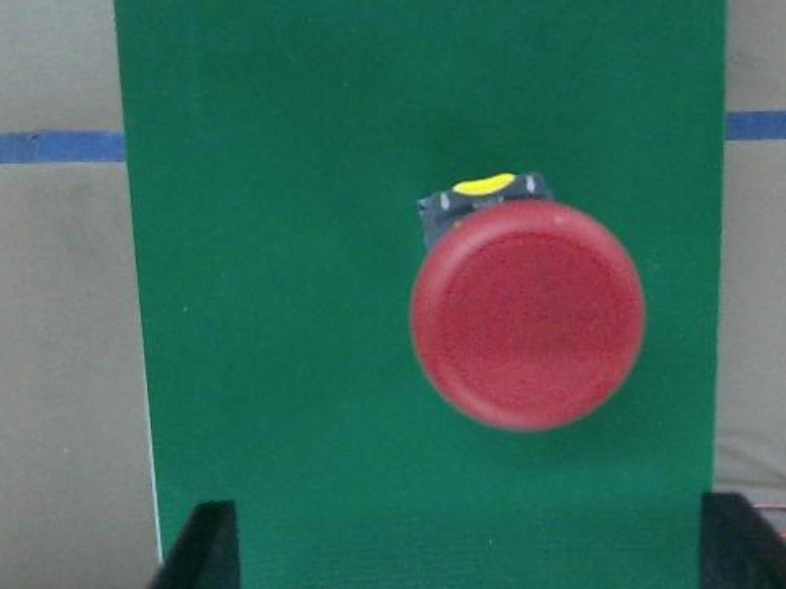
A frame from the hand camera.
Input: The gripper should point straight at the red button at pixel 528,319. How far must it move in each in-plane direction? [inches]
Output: 0.5 inches right / 1.7 inches up
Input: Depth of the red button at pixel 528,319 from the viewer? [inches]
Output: 6.0 inches
